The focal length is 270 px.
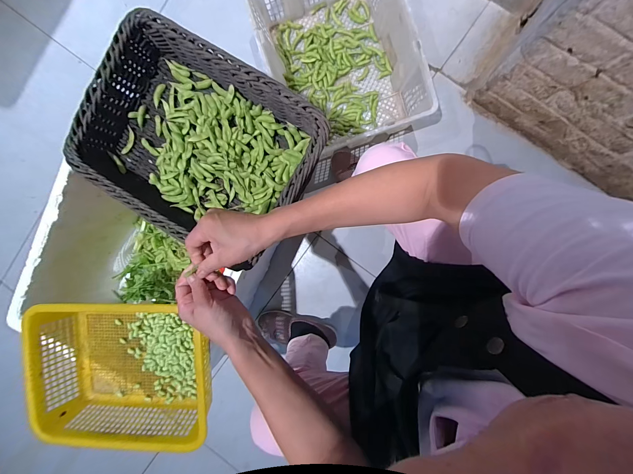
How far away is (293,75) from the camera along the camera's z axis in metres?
0.816

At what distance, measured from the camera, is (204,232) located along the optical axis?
33.7 cm

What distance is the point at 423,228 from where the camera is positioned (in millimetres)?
392

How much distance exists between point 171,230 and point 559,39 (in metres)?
0.768

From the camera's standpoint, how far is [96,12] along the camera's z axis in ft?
2.897

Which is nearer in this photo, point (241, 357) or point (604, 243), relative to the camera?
point (604, 243)

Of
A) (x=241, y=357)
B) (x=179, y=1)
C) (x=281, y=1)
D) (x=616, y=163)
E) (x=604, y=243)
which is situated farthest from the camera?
(x=179, y=1)

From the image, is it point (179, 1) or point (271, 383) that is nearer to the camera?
point (271, 383)

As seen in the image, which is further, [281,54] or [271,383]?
[281,54]

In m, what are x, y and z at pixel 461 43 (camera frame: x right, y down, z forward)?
(0.409, -0.547, 0.772)

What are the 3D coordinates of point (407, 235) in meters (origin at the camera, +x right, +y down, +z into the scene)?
(0.138, -0.002, 0.414)

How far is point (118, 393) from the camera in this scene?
22.12 inches

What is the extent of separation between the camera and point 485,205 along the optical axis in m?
0.221

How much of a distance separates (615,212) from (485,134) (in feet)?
2.472

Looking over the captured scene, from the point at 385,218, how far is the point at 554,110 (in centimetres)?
61.2

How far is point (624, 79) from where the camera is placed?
0.483 meters

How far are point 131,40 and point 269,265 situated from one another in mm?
592

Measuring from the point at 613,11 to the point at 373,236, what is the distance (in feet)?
2.001

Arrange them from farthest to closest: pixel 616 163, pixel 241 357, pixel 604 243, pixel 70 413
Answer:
pixel 616 163, pixel 70 413, pixel 241 357, pixel 604 243

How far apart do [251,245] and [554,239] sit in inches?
11.09

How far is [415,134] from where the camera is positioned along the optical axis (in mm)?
799

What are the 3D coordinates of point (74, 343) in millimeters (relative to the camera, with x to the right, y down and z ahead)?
(-490, 216, 553)

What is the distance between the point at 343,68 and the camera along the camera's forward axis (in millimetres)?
794
